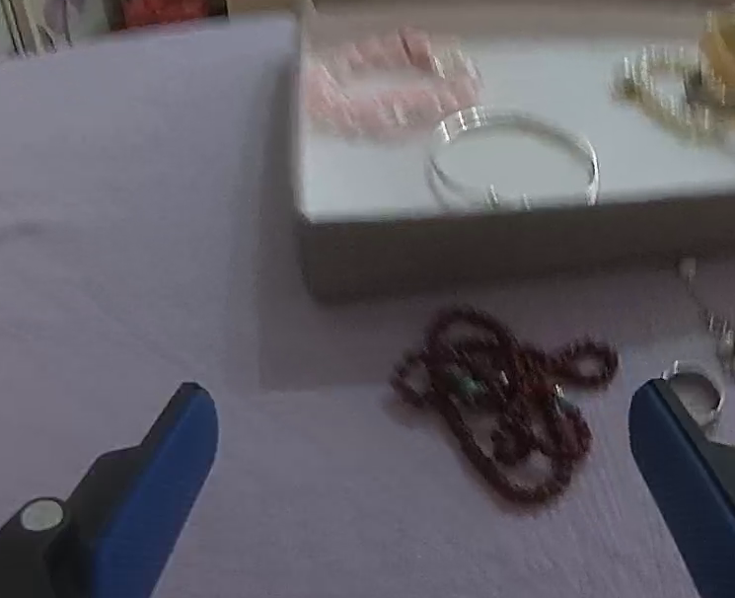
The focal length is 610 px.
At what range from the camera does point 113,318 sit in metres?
0.196

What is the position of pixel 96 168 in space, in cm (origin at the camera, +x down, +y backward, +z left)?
(-5.7, -25.7, 12.7)

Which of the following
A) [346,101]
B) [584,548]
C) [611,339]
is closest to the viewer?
[584,548]

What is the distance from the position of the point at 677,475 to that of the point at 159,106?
0.949 ft

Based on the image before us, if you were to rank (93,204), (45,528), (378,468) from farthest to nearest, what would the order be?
(93,204) → (378,468) → (45,528)

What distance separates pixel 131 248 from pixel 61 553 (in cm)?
16.6

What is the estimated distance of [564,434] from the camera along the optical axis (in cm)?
15.7

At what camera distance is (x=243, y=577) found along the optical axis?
0.452ft

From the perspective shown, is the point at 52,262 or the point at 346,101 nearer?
the point at 52,262

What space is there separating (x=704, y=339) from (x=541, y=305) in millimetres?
57

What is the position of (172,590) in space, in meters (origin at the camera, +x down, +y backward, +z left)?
(0.074, -0.135, 0.050)

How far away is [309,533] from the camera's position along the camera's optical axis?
145 millimetres

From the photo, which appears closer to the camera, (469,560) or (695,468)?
(695,468)

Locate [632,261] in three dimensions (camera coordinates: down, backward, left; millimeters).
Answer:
(-12, -196, -92)

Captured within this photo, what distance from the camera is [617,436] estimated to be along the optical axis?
0.157m

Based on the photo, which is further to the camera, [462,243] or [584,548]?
[462,243]

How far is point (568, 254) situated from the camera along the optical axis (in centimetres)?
18.8

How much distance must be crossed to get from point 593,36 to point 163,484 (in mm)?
340

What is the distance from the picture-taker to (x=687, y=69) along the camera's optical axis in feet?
0.947

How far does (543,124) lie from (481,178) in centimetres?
4.9

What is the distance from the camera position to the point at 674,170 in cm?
23.4

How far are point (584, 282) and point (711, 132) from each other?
12.8 centimetres

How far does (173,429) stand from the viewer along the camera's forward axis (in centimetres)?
9.9
